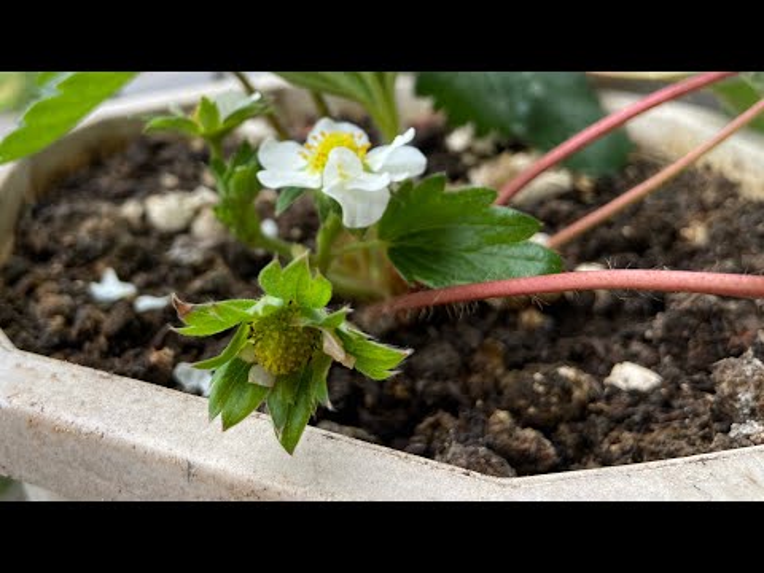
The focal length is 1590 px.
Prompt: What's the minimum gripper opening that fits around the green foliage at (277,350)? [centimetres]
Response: 2.7 cm.

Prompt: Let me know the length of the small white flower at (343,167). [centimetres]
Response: 2.4 cm.

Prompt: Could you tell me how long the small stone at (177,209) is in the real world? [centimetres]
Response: 1.3 cm.

